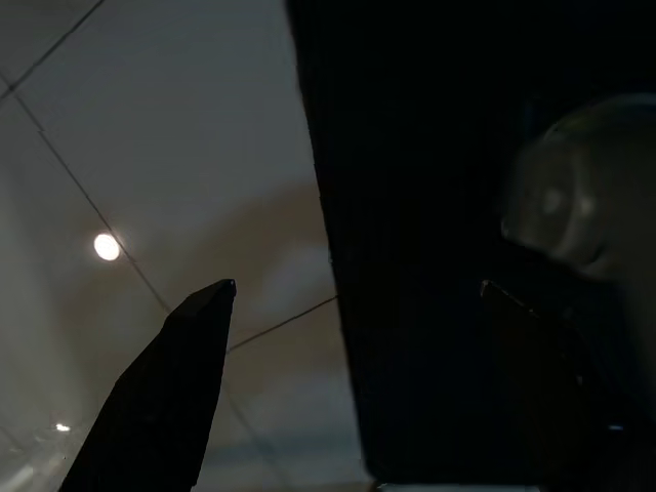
Q1. Report the depth value at the surface at column 41, row 219. Reply in plain English.
A1. It's roughly 766 millimeters from the lens.

Q2. I need to know: is the surface at column 79, row 316 over 1400 millimeters from the camera? Return a boolean.
A2. False

Q3. Find the depth of the surface at column 48, row 269. Reply in plain English.
A3. 786 millimeters, roughly.

Q4. So how far is the surface at column 36, row 257 from the surface at column 48, row 269? Reply in plain English.
A4. That's roughly 31 millimeters.

Q5. Has the surface at column 50, row 231 got more than 1000 millimeters of space between it and the camera? Return a boolean.
A5. False

